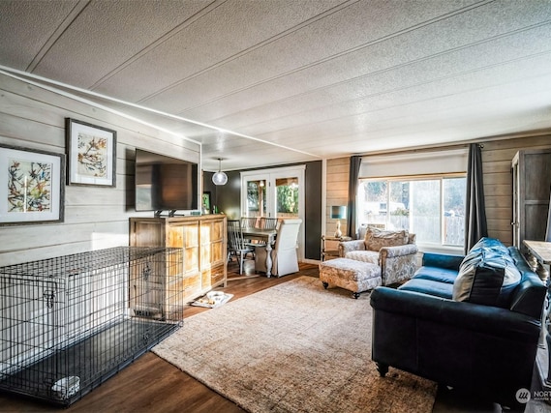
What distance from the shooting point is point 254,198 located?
7357 millimetres

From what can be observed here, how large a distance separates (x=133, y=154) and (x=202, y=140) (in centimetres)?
129

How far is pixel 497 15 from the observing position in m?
1.47

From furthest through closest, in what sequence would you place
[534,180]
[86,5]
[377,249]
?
[377,249], [534,180], [86,5]

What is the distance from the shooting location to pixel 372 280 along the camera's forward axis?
3961 millimetres

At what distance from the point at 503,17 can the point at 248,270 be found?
4.90 meters

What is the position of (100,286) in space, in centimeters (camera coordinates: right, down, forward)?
(-178, 82, 287)

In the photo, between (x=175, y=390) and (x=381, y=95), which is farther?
(x=381, y=95)

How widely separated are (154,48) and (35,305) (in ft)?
7.25

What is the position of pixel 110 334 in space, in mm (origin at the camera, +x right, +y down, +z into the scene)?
(-1603, 1244, 2747)

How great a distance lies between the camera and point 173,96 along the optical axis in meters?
2.61

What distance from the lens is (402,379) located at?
2.04 m

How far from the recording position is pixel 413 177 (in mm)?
4974

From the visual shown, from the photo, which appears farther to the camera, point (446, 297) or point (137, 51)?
point (446, 297)

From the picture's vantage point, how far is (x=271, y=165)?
272 inches

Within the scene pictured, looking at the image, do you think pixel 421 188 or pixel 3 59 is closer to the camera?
pixel 3 59

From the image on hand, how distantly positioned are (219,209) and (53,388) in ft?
21.1

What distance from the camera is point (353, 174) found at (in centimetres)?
553

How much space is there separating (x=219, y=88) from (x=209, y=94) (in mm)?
173

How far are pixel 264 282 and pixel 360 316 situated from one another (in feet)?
6.03

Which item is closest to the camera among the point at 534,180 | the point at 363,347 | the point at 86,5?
the point at 86,5

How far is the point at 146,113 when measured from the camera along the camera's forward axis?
3.11 m

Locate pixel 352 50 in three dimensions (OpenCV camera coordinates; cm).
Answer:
(50, -101, 182)
